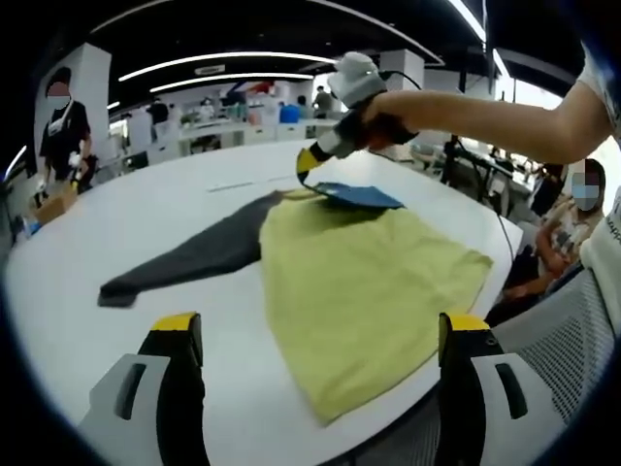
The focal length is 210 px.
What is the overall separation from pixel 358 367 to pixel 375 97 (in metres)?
0.314

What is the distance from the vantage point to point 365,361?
16.9 centimetres

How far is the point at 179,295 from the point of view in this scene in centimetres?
21.7

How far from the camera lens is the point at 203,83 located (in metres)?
4.052

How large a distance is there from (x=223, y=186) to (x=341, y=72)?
16.47 inches

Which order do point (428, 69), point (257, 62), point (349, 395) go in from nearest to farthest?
point (349, 395), point (428, 69), point (257, 62)

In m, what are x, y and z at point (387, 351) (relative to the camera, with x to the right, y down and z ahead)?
(0.070, 0.126, 0.177)

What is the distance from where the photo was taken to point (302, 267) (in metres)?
0.279

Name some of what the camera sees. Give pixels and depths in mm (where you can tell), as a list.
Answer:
- mesh chair (568,340)
- blue sleeve (359,194): 482 mm
- white table (155,218): 361 mm
- seated person (572,209)
- yellow-green shirt (364,286): 254 mm

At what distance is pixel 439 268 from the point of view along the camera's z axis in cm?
28.1

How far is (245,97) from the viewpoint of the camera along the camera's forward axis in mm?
4750

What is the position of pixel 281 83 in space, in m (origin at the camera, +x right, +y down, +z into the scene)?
(-1.106, -4.314, 4.938)

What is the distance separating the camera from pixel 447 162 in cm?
76.5

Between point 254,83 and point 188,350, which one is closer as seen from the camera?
point 188,350

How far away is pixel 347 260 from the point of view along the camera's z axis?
0.295 metres

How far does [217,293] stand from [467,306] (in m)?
0.333

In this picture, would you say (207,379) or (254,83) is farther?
(254,83)

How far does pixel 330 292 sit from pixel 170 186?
1.968 feet
